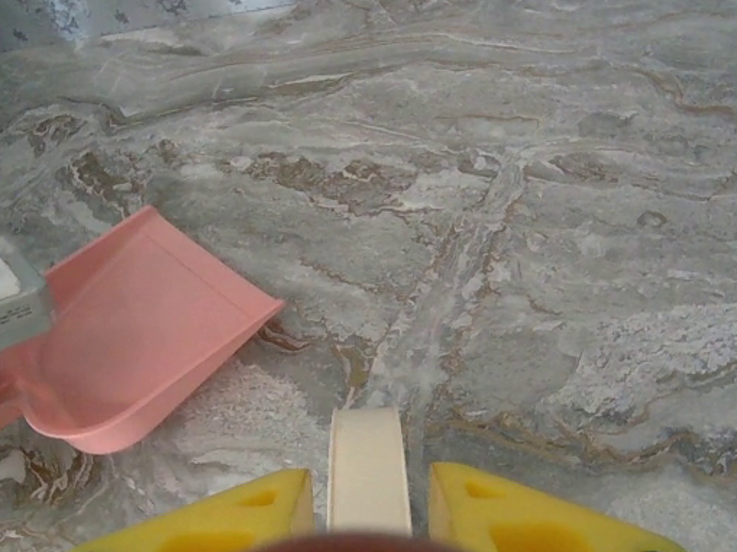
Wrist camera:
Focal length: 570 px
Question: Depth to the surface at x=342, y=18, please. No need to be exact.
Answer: 48 cm

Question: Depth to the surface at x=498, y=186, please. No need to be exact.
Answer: 34 cm

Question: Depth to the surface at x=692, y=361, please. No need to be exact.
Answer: 26 cm

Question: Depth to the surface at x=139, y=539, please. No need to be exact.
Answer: 7 cm

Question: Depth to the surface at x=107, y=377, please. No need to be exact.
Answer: 31 cm

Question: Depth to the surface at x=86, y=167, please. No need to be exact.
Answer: 44 cm

